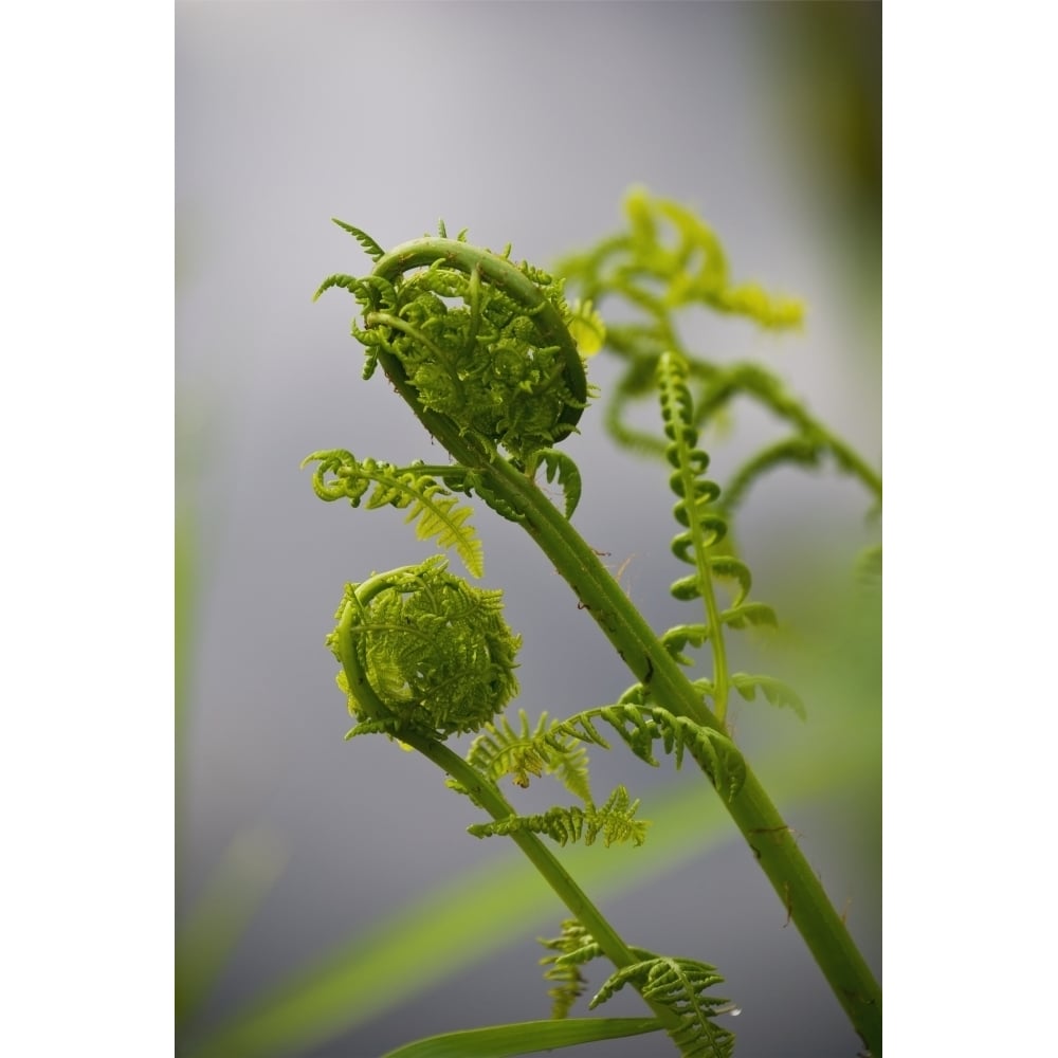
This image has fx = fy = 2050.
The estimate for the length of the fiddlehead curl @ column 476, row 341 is 2.1 inches.
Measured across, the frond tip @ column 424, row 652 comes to 1.4 inches.
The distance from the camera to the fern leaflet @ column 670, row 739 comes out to 14.4 inches.
